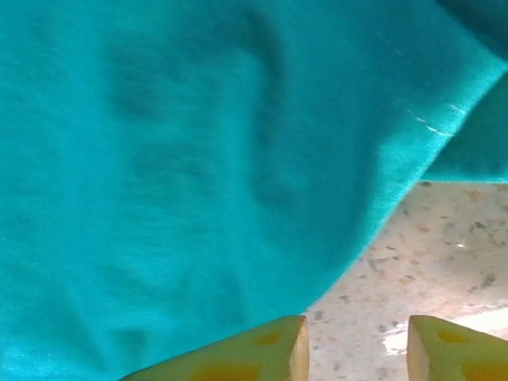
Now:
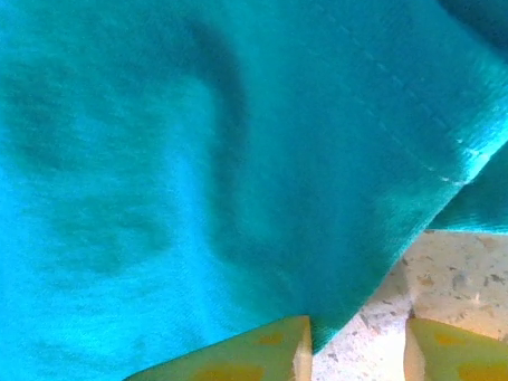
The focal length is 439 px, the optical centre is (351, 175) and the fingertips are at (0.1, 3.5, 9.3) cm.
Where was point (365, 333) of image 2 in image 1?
[372, 276]
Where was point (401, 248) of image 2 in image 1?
[400, 192]
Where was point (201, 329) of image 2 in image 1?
[235, 273]
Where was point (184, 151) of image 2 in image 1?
[234, 111]
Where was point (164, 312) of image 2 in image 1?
[206, 254]
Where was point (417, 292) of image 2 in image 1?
[415, 239]
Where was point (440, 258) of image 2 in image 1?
[435, 208]
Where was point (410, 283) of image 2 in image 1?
[410, 231]
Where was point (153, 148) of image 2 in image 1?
[211, 108]
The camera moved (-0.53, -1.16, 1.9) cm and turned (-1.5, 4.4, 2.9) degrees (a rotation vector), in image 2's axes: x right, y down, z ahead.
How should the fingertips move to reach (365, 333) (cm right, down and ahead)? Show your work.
Same point in image 1: (372, 276)
Lens distortion: small
With the camera's turn undone = (372, 276) rotated by (1.5, -4.4, -2.9) degrees = (343, 264)
Disparity in y = 264 - 333 = -69 px
Pixels from centre = 264 - 175 = 89 px
Depth = (focal length * move down - pixels from centre * move ahead) / disparity = (439 * (-1.16) - 89 * 1.9) / (-69) = (-509.24 - 169.1) / (-69) = -678.34 / (-69) = 9.8 cm
Right of the camera = (x - centre x) * depth / focal length = (365 - 351) * 9.8 / 439 = 0.3 cm
Down from the camera = (y - centre y) * depth / focal length = (333 - 175) * 9.8 / 439 = 3.5 cm
From the fingertips = (right, down, depth) - fingertips = (0.3, 3.5, 9.8) - (0.1, 3.5, 9.3) = (0.2, 0.0, 0.5) cm
Between the fingers? yes
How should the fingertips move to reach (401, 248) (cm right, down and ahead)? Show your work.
Same point in image 1: (400, 192)
Lens distortion: small
With the camera's turn undone = (400, 192) rotated by (1.5, -4.4, -2.9) degrees = (367, 179)
Disparity in y = 179 - 248 = -69 px
Pixels from centre = 179 - 175 = 4 px
Depth = (focal length * move down - pixels from centre * move ahead) / disparity = (439 * (-1.16) - 4 * 1.9) / (-69) = (-509.24 - 7.6) / (-69) = -516.84 / (-69) = 7.5 cm
Right of the camera = (x - centre x) * depth / focal length = (401 - 351) * 7.5 / 439 = 0.9 cm
Down from the camera = (y - centre y) * depth / focal length = (248 - 175) * 7.5 / 439 = 1.2 cm
From the fingertips = (right, down, depth) - fingertips = (0.9, 1.2, 7.5) - (0.1, 3.5, 9.3) = (0.8, -2.3, -1.8) cm
Between the fingers? no
